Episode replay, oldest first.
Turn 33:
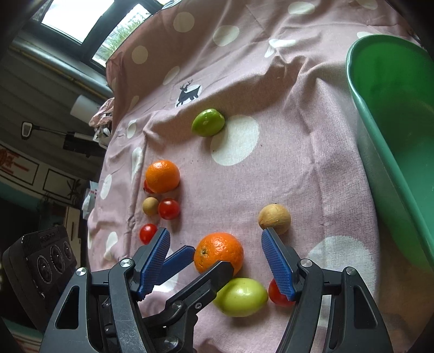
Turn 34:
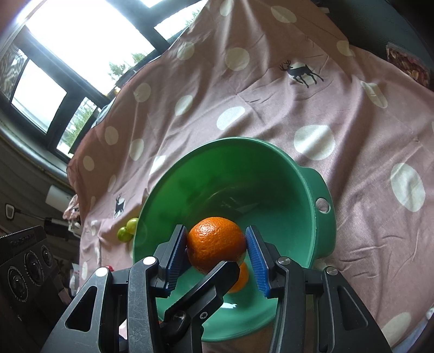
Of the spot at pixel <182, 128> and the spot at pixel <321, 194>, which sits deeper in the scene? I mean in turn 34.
The spot at pixel <182, 128>
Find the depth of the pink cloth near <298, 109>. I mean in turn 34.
~9.5 inches
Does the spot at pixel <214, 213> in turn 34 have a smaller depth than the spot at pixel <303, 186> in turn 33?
No
